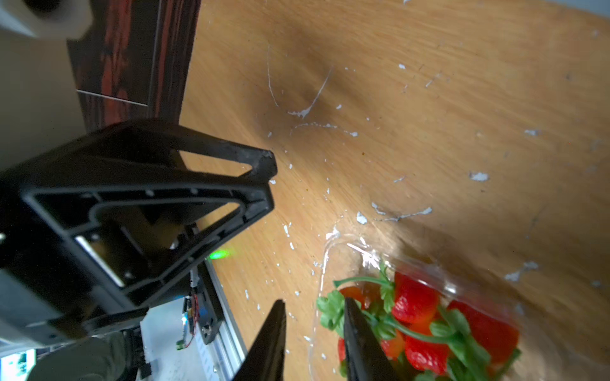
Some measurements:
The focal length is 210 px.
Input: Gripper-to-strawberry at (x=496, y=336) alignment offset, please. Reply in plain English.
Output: About 7.9 cm to the right and 0.3 cm down.
